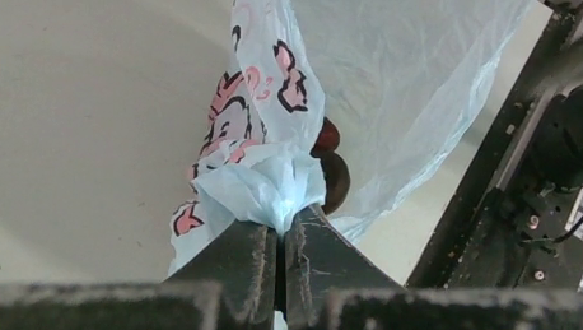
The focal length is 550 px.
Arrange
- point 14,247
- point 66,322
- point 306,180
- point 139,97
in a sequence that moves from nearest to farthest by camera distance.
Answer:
point 66,322
point 306,180
point 14,247
point 139,97

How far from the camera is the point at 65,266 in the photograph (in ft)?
1.574

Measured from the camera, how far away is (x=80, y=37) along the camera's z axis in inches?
22.56

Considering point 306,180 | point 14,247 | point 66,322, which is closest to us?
point 66,322

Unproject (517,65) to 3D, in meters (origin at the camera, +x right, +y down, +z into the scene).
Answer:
(0.286, -0.126, 0.686)

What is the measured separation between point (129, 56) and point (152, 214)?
0.583ft

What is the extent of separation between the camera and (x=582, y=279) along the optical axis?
57.0 cm

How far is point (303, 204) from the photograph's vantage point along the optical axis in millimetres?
117

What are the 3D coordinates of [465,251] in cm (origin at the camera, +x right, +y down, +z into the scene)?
(17.4, 8.6, 55.7)

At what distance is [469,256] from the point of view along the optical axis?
0.558m

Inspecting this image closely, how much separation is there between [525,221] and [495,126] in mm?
121

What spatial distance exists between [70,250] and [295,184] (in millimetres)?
429

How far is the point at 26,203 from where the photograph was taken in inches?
19.46

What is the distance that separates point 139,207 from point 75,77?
0.512 ft

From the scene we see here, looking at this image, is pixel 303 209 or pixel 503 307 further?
pixel 303 209

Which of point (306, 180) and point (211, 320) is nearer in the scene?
point (211, 320)

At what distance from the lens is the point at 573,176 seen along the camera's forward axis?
57.3 centimetres

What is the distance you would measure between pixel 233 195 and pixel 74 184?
0.440 metres

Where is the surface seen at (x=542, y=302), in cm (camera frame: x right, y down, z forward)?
(1.6, 0.8, 3.5)

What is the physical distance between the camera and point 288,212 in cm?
11.2

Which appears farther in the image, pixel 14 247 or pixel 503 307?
pixel 14 247

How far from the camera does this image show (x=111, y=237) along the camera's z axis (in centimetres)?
49.7

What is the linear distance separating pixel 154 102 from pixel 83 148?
0.274ft
